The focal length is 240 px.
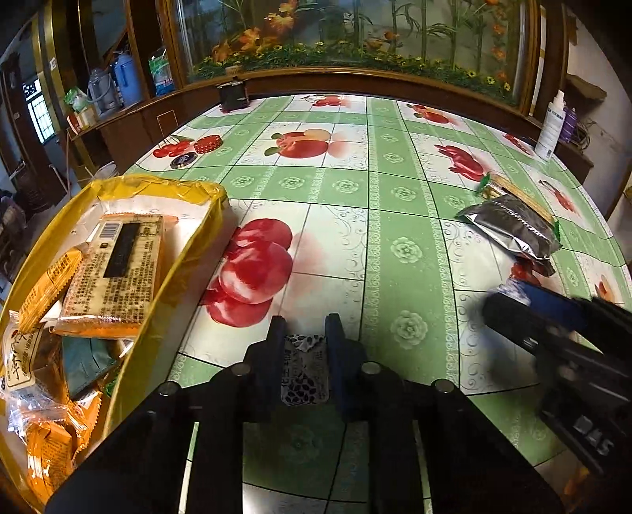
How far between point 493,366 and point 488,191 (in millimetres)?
164

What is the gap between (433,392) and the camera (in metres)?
0.066

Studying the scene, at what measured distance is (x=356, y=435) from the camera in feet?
0.298

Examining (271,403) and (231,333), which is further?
(231,333)

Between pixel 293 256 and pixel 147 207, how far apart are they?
14.3 cm

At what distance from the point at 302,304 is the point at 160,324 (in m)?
0.078

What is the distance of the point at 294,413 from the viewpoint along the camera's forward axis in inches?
3.94

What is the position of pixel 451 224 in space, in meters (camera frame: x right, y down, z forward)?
(0.120, -0.029, 0.171)

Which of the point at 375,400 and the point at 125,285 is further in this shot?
the point at 125,285

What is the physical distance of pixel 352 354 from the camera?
0.090 meters

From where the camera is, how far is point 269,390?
7.2cm

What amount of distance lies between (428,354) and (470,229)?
0.379 ft

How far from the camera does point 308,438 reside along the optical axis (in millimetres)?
92

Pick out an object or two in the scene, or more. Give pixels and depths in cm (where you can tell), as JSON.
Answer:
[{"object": "silver foil bag", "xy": [514, 229]}, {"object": "small dark box", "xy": [234, 94], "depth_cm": 37.2}, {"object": "small blue-and-white patterned candy packet", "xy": [305, 368], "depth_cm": 11.1}, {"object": "green-edged biscuit pack", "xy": [494, 188], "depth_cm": 17.5}, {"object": "white bottle", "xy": [551, 127]}, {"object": "yellow-lined snack box", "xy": [186, 253], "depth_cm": 11.6}]

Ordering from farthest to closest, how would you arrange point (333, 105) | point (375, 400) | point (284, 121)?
point (333, 105) → point (284, 121) → point (375, 400)

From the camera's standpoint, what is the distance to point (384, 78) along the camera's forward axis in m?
0.795

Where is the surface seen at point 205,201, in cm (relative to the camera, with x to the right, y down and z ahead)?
(-7.1, -4.3, 16.4)

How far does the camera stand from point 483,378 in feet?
0.320
